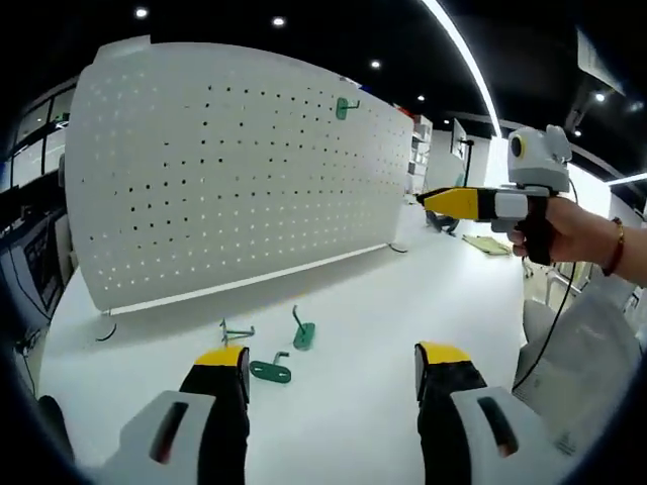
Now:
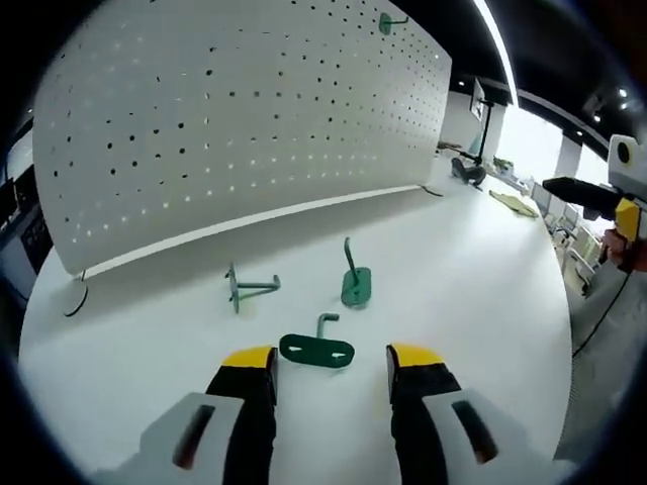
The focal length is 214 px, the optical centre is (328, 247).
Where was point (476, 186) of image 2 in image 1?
[450, 232]
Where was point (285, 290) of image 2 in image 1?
[258, 336]
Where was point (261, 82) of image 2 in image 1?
[240, 184]
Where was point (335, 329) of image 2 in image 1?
[285, 361]
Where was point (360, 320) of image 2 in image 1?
[303, 357]
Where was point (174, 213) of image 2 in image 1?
[183, 277]
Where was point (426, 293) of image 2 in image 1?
[357, 340]
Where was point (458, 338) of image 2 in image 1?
[376, 373]
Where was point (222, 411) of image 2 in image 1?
on the gripper
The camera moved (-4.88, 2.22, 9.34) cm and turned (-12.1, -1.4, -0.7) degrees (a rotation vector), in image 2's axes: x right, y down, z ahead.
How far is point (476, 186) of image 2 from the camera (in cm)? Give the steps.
In image 1: (450, 232)
Lens distortion: too large to triangulate
Depth ≈ 71.8 cm
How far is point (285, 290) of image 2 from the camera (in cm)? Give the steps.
In image 1: (258, 336)
Lens distortion: too large to triangulate
Depth ≈ 17.1 cm
